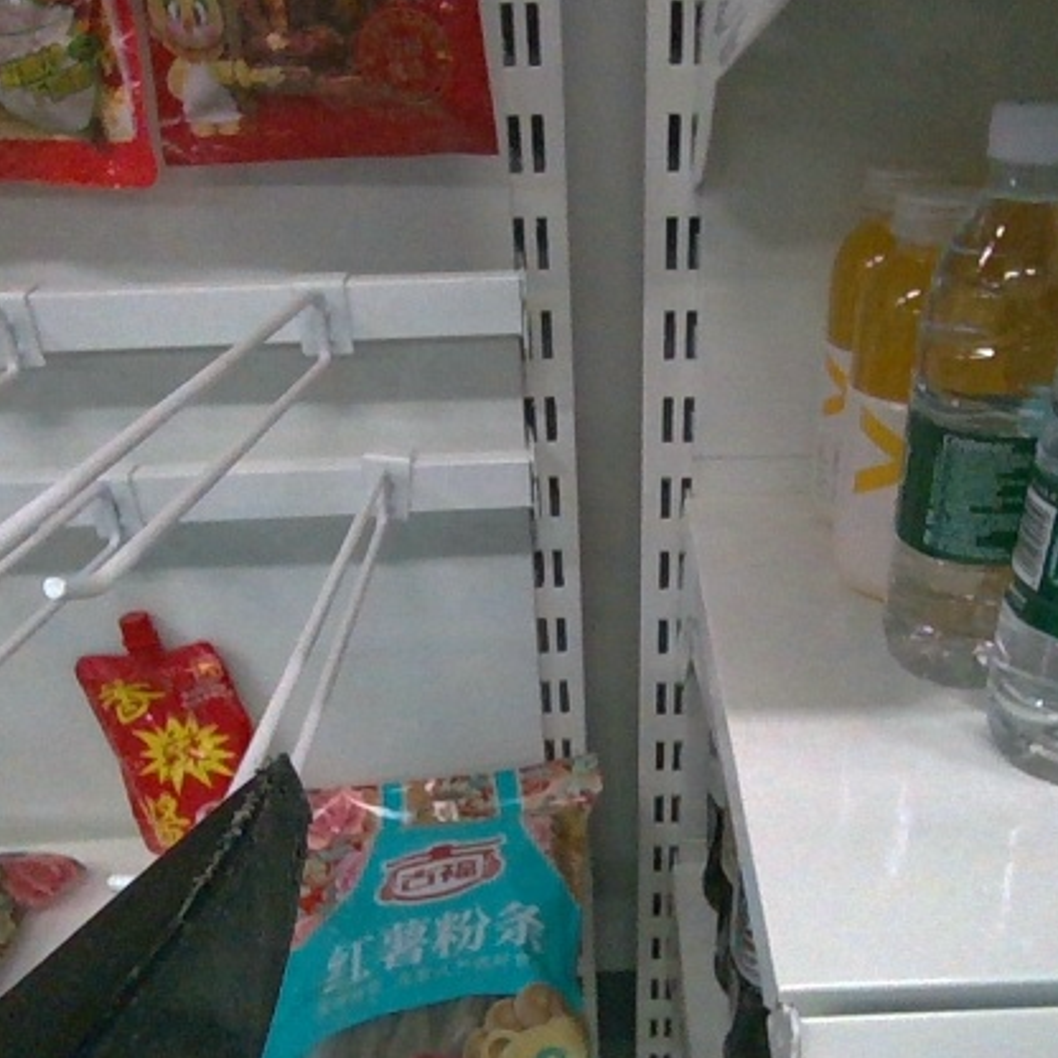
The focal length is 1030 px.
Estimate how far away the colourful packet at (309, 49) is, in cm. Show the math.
Physical span ≈ 13.8 cm
Opposite edges: (151, 55), (481, 43)
Span in pixels = √((481 − 151)² + (55 − 43)²) = 330 px
Distance from the camera = focal length × physical span / span in pixels = 1030 × 13.8 / 330 = 43.1 cm
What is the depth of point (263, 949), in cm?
8.9
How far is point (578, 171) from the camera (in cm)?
51.9
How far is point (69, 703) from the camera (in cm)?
62.8
